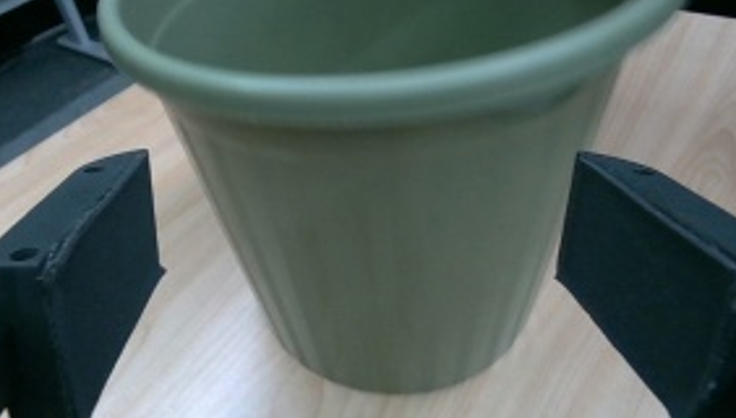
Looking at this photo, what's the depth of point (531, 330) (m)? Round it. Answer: roughly 0.32 metres
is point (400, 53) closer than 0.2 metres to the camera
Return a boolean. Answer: false
